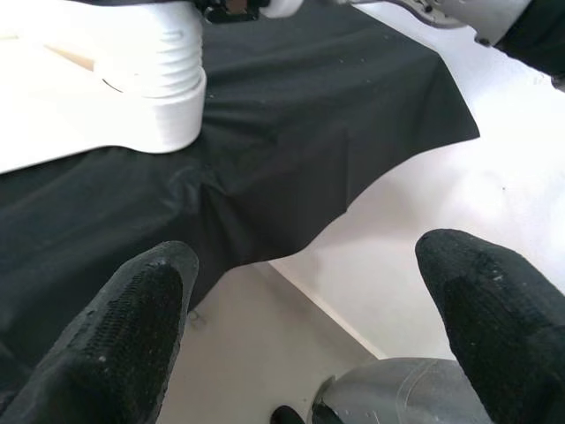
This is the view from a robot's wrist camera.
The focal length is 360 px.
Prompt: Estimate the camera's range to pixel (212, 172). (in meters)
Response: Approx. 0.23 meters.

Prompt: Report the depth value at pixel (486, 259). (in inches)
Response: Approx. 3 inches.

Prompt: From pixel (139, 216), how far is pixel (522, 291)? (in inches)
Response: Approx. 7 inches.

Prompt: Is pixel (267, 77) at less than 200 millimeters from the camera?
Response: No.

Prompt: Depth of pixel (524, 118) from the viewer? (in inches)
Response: Approx. 16 inches.

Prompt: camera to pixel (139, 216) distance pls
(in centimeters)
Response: Approx. 20 centimeters.

